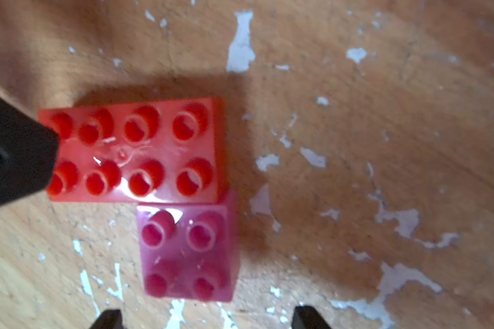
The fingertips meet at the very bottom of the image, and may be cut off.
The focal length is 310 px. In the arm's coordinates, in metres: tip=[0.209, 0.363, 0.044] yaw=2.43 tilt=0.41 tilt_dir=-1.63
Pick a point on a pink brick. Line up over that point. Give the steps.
Pink brick: pixel (189, 256)
Spot straight below the gripper: (215, 308)
Gap right in the image ≈ -0.009 m
Gap up in the image ≈ 0.016 m
Image right, in the arm's axes = (cos(yaw), sin(yaw)) = (cos(2.43), sin(2.43)) = (-0.757, 0.653)
Image up, in the arm's axes = (-sin(yaw), cos(yaw)) = (-0.653, -0.757)
Move = gap right × image right + gap up × image up = -0.009 × (-0.757, 0.653) + 0.016 × (-0.653, -0.757) = (-0.004, -0.018) m
Goal = tip + move = (0.209, 0.363) + (-0.004, -0.018) = (0.205, 0.345) m
Length of the move = √((-0.004)² + (-0.018)²) = 0.018 m
Lined up before moving (within 0.02 m)? 0.018 < 0.02, so yes
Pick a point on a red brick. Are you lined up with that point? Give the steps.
Red brick: pixel (137, 151)
Spot straight below the gripper: (215, 308)
Gap right in the image ≈ -0.028 m
Gap up in the image ≈ 0.047 m
Image right, in the arm's axes = (cos(yaw), sin(yaw)) = (cos(2.43), sin(2.43)) = (-0.757, 0.653)
Image up, in the arm's axes = (-sin(yaw), cos(yaw)) = (-0.653, -0.757)
Move = gap right × image right + gap up × image up = -0.028 × (-0.757, 0.653) + 0.047 × (-0.653, -0.757) = (-0.009, -0.054) m
Goal = tip + move = (0.209, 0.363) + (-0.009, -0.054) = (0.200, 0.309) m
Length of the move = √((-0.009)² + (-0.054)²) = 0.055 m
Lined up (within 0.02 m)? 0.055 ≥ 0.02, so no
